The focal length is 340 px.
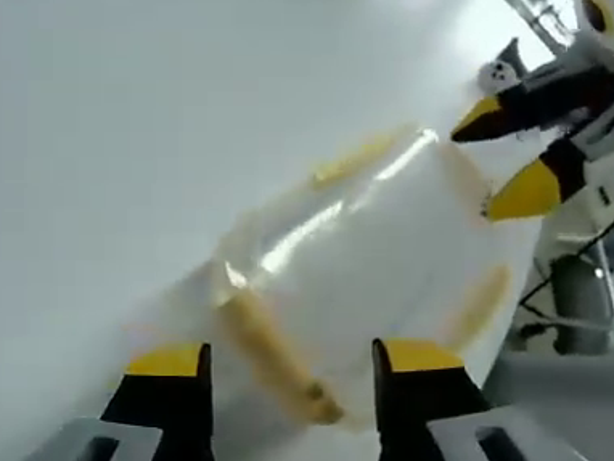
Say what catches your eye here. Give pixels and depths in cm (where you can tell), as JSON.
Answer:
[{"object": "yellow latch", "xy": [277, 360]}, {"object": "round white table", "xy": [12, 87], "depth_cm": 15.6}, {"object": "clear plastic food container", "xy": [373, 248]}]

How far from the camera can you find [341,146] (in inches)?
10.64

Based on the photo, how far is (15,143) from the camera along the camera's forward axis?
5.93 inches

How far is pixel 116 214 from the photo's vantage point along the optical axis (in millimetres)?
173

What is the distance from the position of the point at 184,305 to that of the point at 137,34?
0.705 ft

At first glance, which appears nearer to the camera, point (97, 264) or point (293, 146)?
point (97, 264)

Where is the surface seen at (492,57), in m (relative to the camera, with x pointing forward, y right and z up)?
(0.583, 0.405, 0.354)

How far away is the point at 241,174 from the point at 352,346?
13.2 cm

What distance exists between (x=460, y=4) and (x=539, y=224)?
2.094ft

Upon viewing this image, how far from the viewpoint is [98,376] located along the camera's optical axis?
0.458 ft

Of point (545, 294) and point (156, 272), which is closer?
point (156, 272)

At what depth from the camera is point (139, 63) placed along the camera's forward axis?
0.21 m

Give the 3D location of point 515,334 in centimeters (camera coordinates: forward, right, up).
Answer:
(126.1, 91.4, -49.1)

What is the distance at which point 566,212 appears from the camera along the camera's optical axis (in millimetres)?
2215

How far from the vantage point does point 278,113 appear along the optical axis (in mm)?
253

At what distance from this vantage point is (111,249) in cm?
16.6

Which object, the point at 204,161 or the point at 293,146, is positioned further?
the point at 293,146
